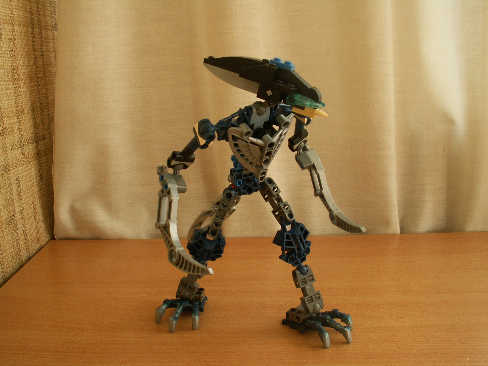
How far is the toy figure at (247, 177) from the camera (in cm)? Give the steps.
Edge pixels: (286, 60), (286, 324)
True size ≈ 20.2 cm
Apparent size = 324 - 60 = 264 px
Focal length ≈ 490 px
Distance = focal length × true size / apparent size = 490 × 20.2 / 264 = 37.5 cm
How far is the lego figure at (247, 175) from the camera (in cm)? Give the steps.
Edge pixels: (286, 60), (286, 325)
True size ≈ 20.4 cm
Apparent size = 325 - 60 = 265 px
Distance = focal length × true size / apparent size = 490 × 20.4 / 265 = 37.7 cm
